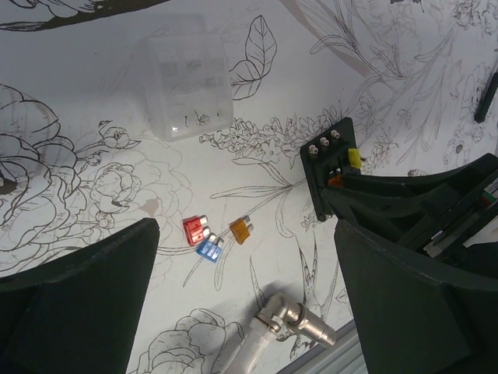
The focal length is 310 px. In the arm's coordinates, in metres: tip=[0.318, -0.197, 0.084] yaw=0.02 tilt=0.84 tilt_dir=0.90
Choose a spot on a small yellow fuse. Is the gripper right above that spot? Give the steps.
Small yellow fuse: pixel (241, 227)
Spot straight below the gripper: (174, 189)
Gap right in the picture ≈ 0.054 m
Gap up in the picture ≈ -0.041 m
Picture right, in the arm's axes = (cos(yaw), sin(yaw)) = (cos(0.02), sin(0.02)) = (1.000, 0.020)
Picture up, in the arm's axes = (-sin(yaw), cos(yaw)) = (-0.020, 1.000)
Move = gap right * picture right + gap up * picture up = 0.054 * (1.000, 0.020) + (-0.041) * (-0.020, 1.000) = (0.055, -0.040) m
Target = tip + move = (0.318, -0.197) + (0.055, -0.040) = (0.373, -0.237) m
Distance to move = sqrt(0.055^2 + (-0.040)^2) = 0.068 m
Lined up (within 0.02 m)? 0.068 >= 0.02, so no
